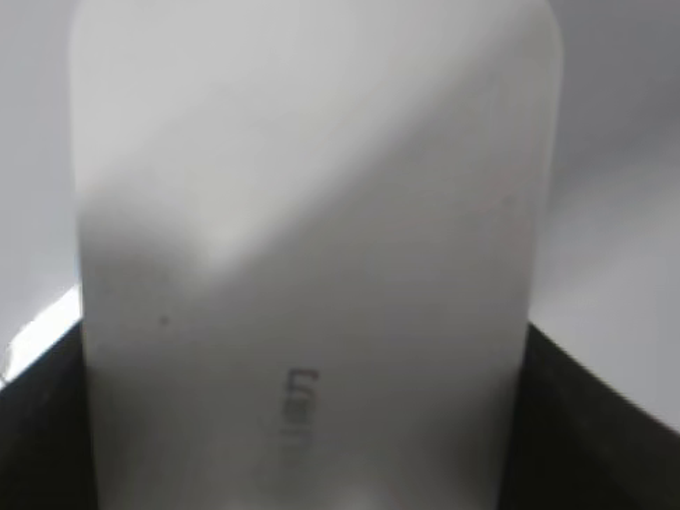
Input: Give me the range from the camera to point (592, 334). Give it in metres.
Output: I'd say 0.223 m.
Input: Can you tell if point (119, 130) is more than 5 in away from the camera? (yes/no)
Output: No.
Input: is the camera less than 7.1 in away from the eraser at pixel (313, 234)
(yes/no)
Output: Yes.
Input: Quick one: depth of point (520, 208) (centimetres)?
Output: I'd estimate 8.8 cm.
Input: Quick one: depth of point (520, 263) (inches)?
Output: Depth: 3.6 in.
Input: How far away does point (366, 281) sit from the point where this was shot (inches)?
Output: It's roughly 3.5 in from the lens.
